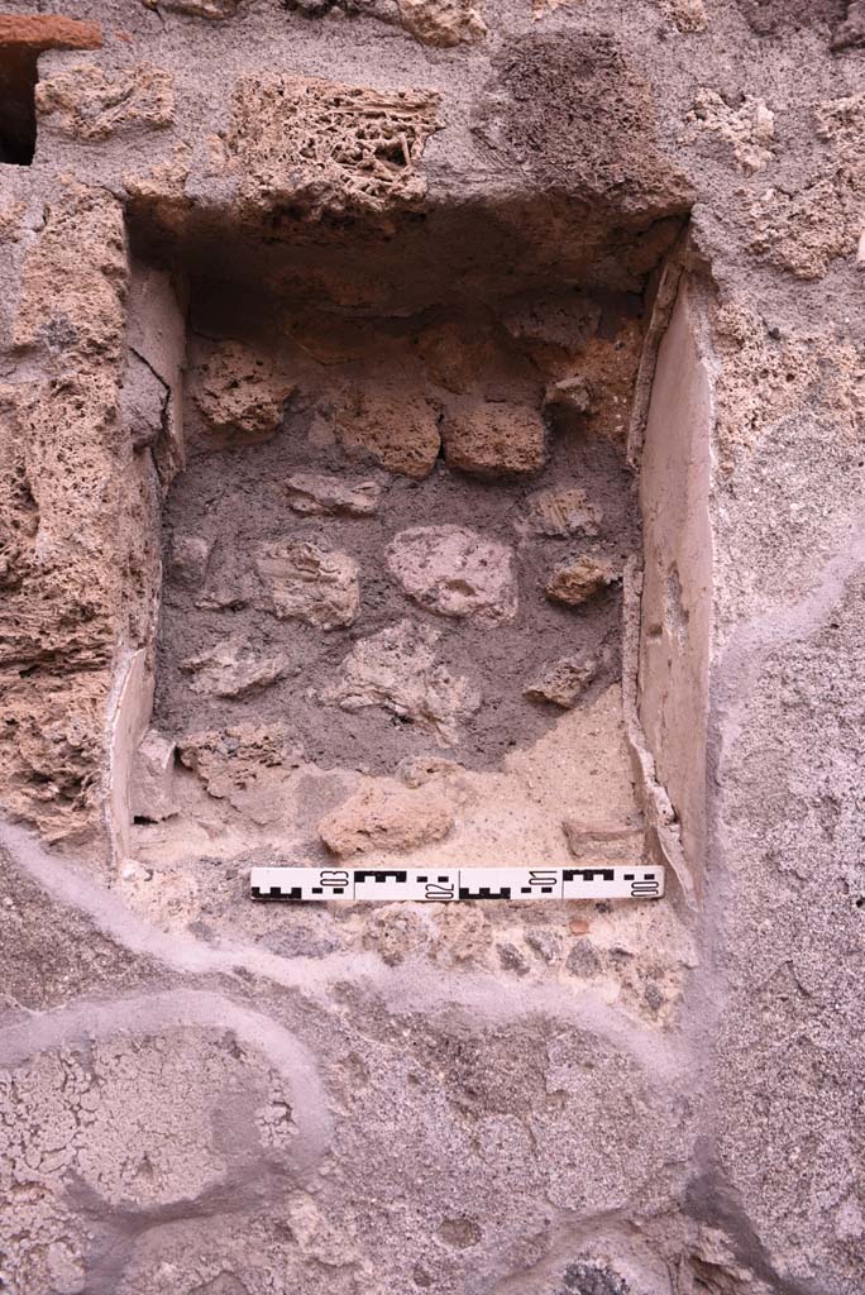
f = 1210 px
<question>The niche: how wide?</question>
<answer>0.6 meters</answer>
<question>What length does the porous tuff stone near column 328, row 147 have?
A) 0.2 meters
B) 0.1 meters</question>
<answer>A)</answer>
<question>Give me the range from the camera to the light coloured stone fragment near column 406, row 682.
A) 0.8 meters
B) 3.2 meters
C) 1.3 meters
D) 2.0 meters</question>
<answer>C)</answer>
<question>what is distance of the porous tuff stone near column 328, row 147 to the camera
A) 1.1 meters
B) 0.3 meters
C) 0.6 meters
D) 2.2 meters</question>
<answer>A)</answer>
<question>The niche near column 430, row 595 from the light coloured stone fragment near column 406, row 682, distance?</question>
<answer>0.1 meters</answer>
